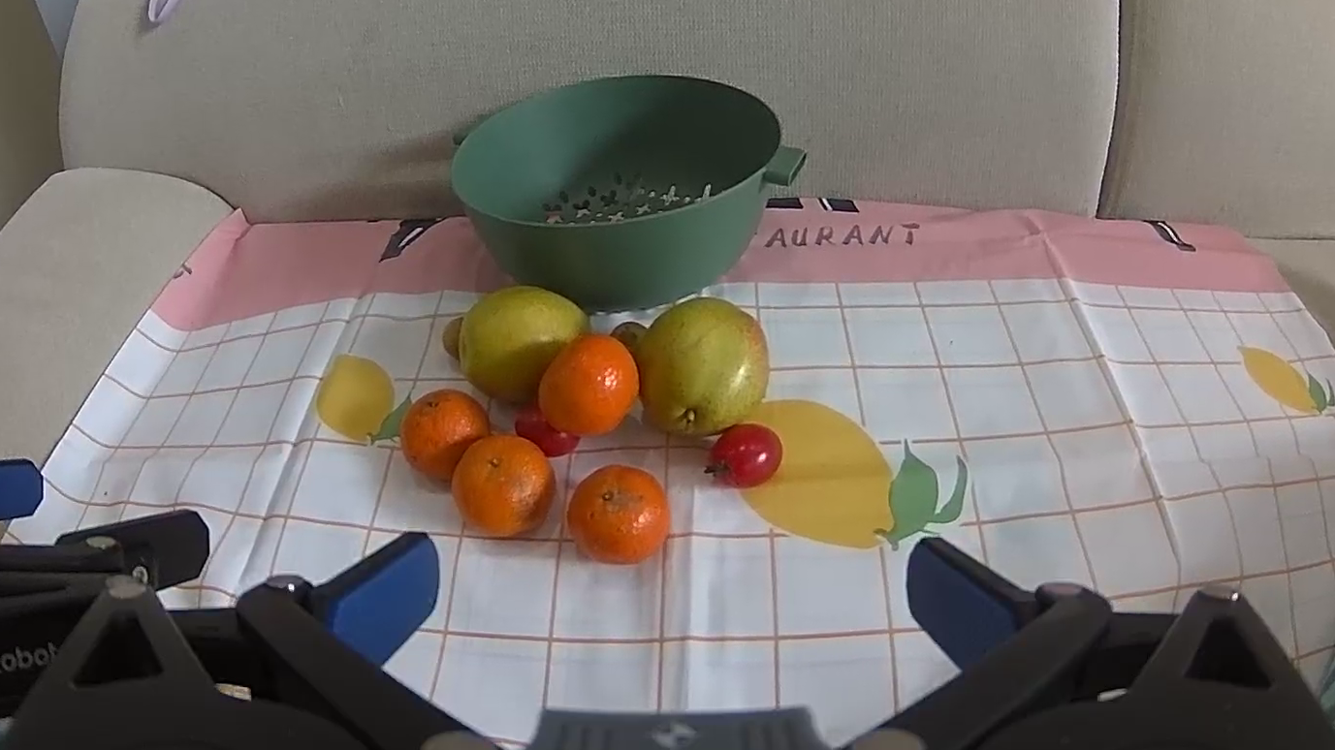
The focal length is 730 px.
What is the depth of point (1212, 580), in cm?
26.3
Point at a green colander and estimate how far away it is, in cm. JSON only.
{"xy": [623, 191], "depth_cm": 50.6}
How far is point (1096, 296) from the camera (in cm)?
40.0
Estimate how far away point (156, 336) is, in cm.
44.9
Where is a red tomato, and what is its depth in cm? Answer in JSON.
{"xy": [746, 453], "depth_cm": 31.7}
